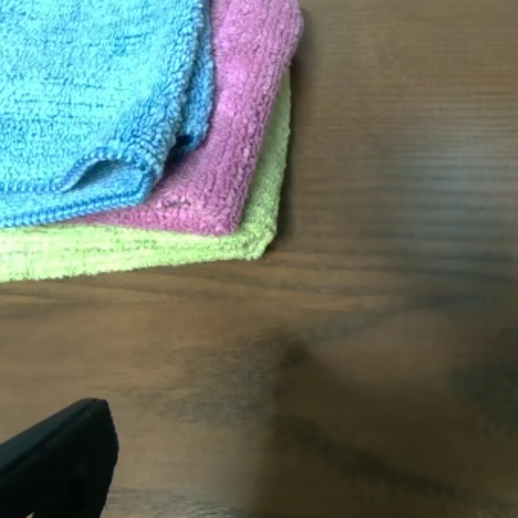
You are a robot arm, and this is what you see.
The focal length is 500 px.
In the photo, the purple cloth @ [194, 205] is found to the left of the gripper.
The remaining forward travel before the fingers are even with the purple cloth @ [194, 205] is 9 centimetres.
In the eye-in-hand camera, the up/down gap between the gripper's aim and the purple cloth @ [194, 205] is 1 centimetre up.
